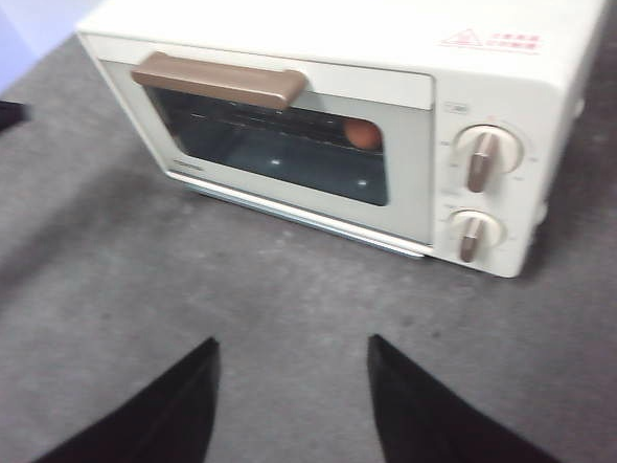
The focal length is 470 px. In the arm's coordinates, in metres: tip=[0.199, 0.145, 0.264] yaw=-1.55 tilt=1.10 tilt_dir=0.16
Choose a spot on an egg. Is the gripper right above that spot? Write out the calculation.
Egg: pixel (364, 135)
Spot straight below the gripper: below the picture
Offset right in the picture ≈ 0.024 m
Offset up in the picture ≈ 0.213 m
Picture right, in the arm's axes = (cos(yaw), sin(yaw)) = (cos(-1.55), sin(-1.55)) = (0.021, -1.000)
Picture up, in the arm's axes = (-sin(yaw), cos(yaw)) = (1.000, 0.021)
Move = offset right × picture right + offset up × picture up = 0.024 × (0.021, -1.000) + 0.213 × (1.000, 0.021) = (0.214, -0.020) m
New position = tip + move = (0.199, 0.145) + (0.214, -0.020) = (0.413, 0.125) m
Length of the move = √(0.214² + (-0.020)²) = 0.215 m
Lined up (within 0.02 m)? 0.215 ≥ 0.02, so no
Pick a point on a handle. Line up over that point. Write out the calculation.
Handle: pixel (257, 87)
Spot straight below the gripper: below the picture
Offset right in the picture ≈ -0.034 m
Offset up in the picture ≈ 0.203 m
Picture right, in the arm's axes = (cos(yaw), sin(yaw)) = (cos(-1.55), sin(-1.55)) = (0.021, -1.000)
Picture up, in the arm's axes = (-sin(yaw), cos(yaw)) = (1.000, 0.021)
Move = offset right × picture right + offset up × picture up = -0.034 × (0.021, -1.000) + 0.203 × (1.000, 0.021) = (0.202, 0.038) m
New position = tip + move = (0.199, 0.145) + (0.202, 0.038) = (0.401, 0.183) m
Length of the move = √(0.202² + 0.038²) = 0.206 m
Lined up to begin with (within 0.02 m)? 0.206 ≥ 0.02, so no
